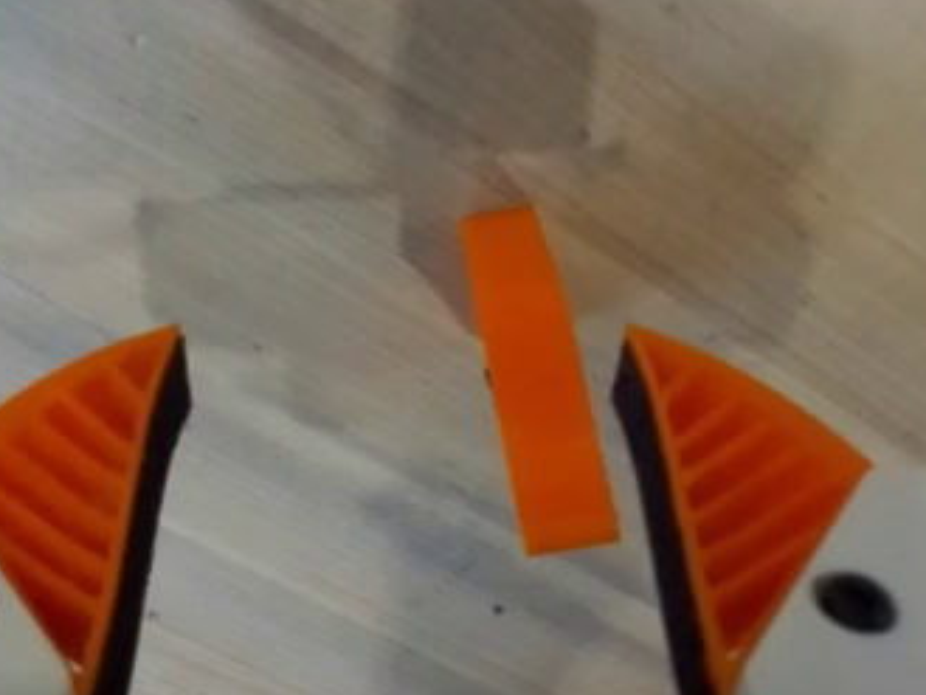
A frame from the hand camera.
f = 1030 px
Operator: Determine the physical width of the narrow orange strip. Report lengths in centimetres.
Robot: 2.0 cm
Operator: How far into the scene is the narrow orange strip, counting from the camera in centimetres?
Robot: 21.8 cm
